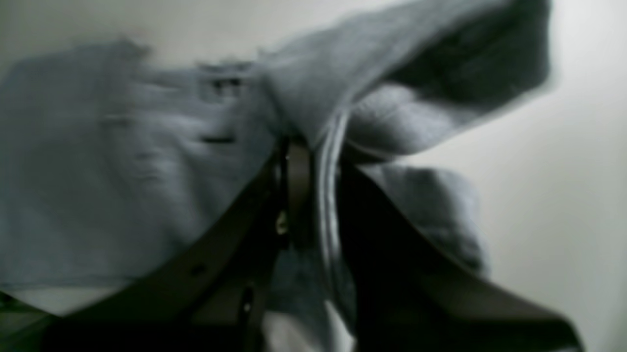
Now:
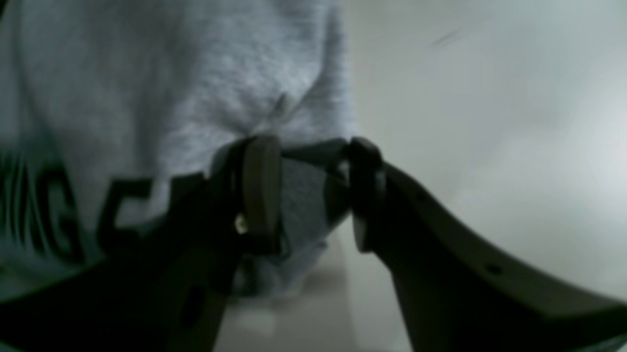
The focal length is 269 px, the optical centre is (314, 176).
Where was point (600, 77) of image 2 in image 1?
[210, 38]
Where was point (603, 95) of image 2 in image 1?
[214, 46]
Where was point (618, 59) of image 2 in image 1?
[215, 26]
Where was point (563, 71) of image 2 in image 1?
[192, 42]
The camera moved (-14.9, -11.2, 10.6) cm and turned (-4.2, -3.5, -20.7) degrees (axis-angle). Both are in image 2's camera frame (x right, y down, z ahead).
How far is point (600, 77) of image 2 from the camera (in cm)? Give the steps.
Match in image 1: (210, 38)
Lens distortion: too large to triangulate
Depth by eye: about 11.5 cm
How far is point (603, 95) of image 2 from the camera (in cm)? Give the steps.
Match in image 1: (214, 46)
Lens distortion: too large to triangulate
Depth by eye: about 11.5 cm
